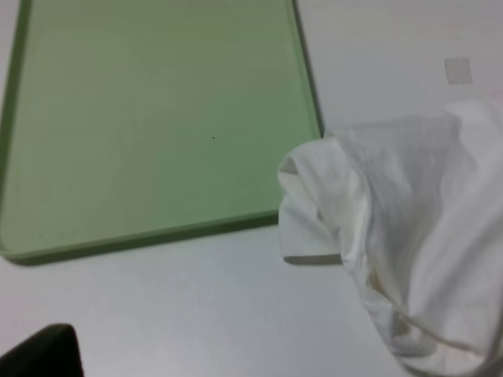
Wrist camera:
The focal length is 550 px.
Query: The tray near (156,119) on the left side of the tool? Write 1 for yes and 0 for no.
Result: 1
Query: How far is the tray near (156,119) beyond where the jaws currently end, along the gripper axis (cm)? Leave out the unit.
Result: 25.3
